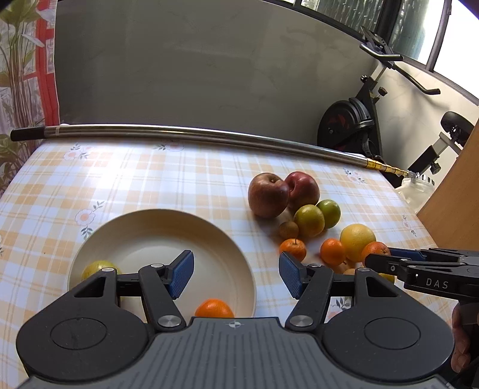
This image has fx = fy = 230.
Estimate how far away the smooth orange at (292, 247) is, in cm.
29.0
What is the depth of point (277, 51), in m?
1.138
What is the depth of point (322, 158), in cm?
53.1
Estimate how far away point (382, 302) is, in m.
0.060
